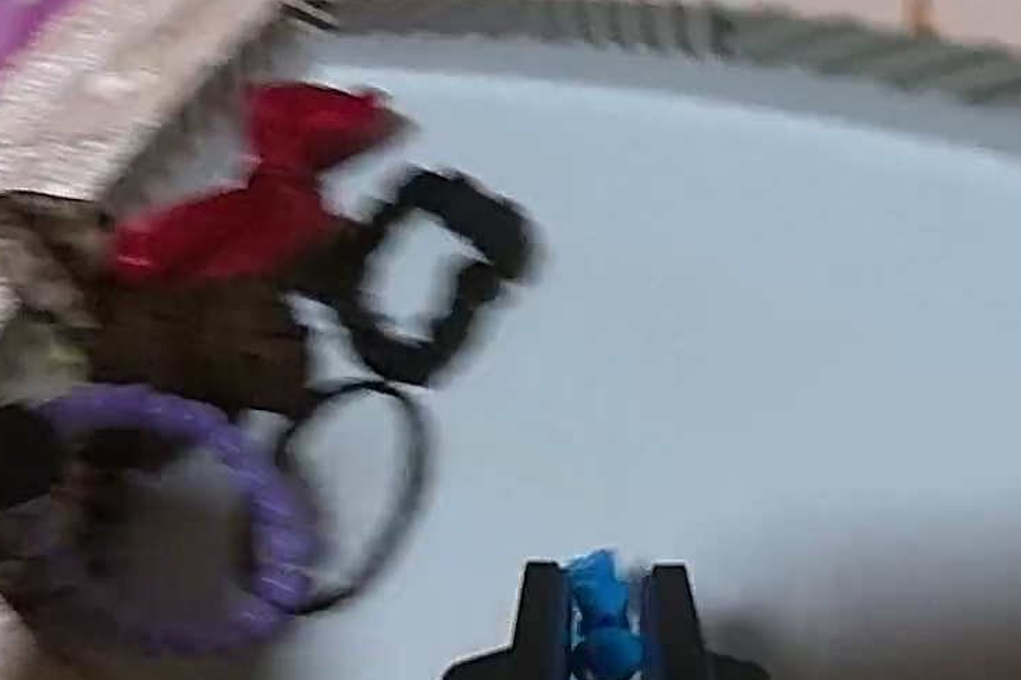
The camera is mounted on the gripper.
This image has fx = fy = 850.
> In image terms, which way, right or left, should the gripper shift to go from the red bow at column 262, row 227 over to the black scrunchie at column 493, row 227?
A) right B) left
A
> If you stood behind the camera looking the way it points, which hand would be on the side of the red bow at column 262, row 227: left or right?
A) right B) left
B
